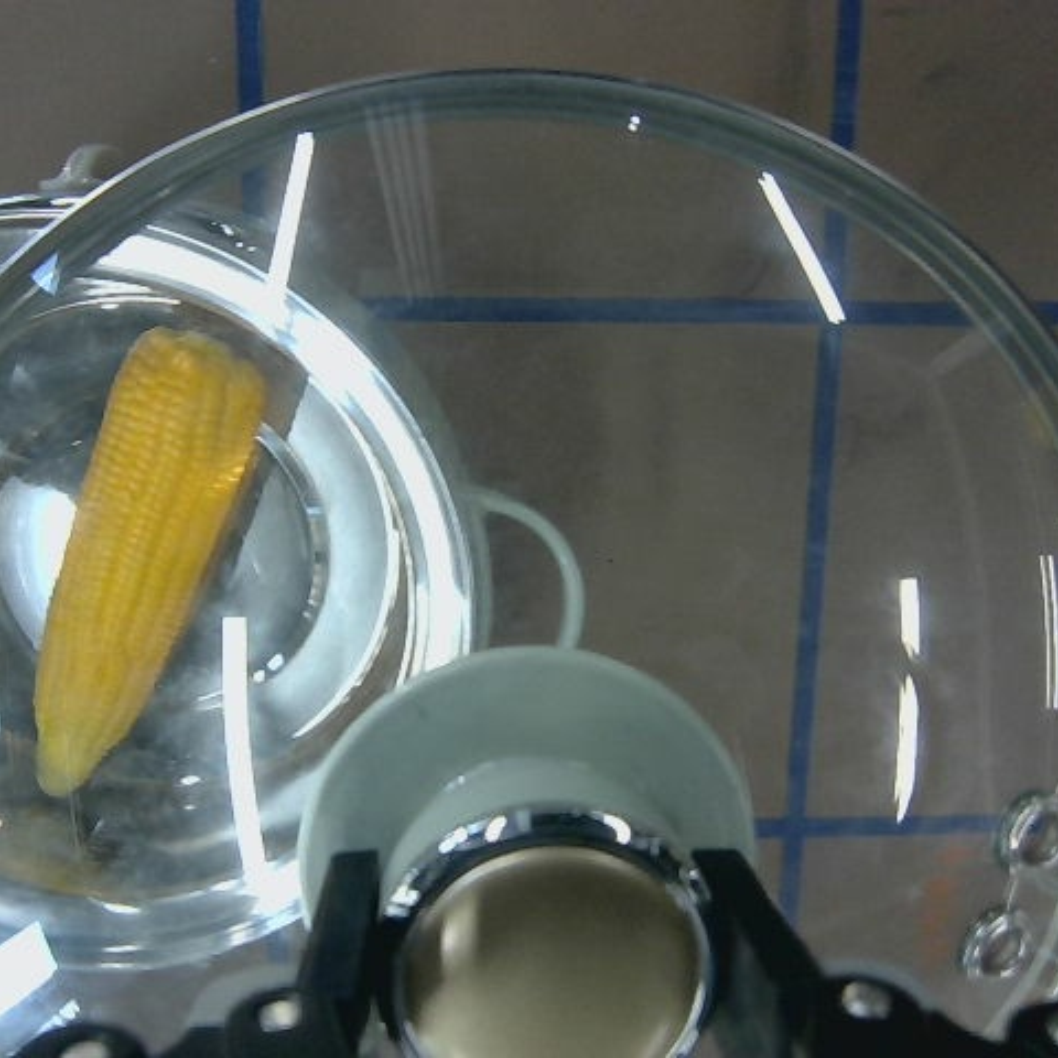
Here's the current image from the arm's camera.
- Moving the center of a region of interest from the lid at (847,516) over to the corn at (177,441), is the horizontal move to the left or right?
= left
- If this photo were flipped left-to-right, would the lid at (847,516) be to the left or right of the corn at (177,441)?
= left
